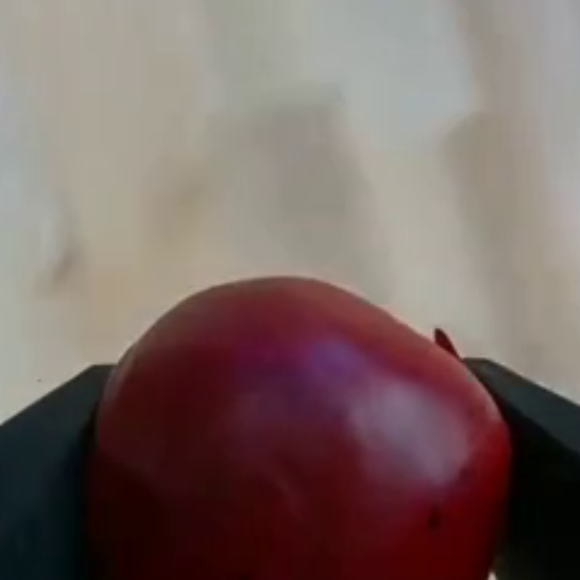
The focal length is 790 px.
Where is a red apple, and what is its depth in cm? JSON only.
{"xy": [298, 491], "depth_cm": 7.3}
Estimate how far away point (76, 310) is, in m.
0.226
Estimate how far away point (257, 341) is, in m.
0.080
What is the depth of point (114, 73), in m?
0.226
